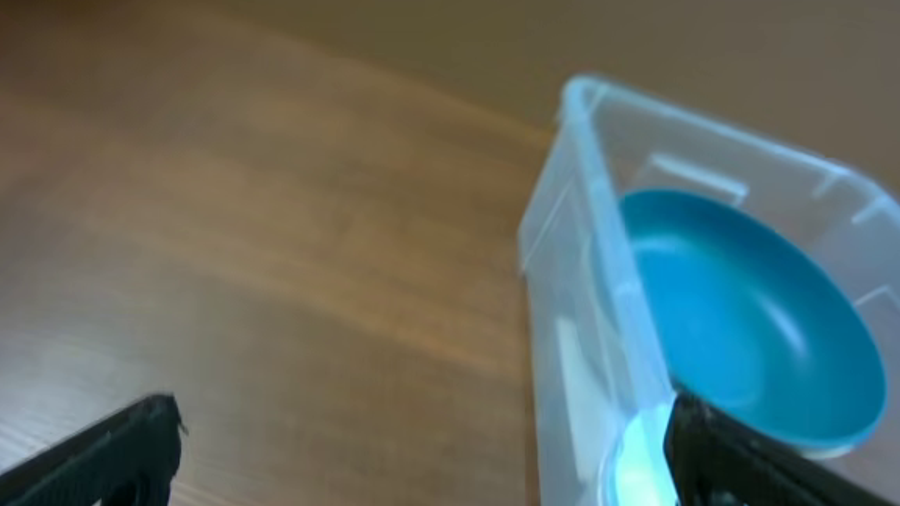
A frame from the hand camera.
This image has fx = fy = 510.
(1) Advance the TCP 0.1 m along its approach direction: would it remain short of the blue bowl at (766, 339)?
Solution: Yep
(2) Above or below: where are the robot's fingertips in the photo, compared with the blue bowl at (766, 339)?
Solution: The robot's fingertips appear below the blue bowl at (766, 339) in the photo.
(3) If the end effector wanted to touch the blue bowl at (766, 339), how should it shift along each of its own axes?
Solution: In the gripper's frame, the offset from the fingertips to the blue bowl at (766, 339) is 257 mm right, 162 mm down and 238 mm forward.
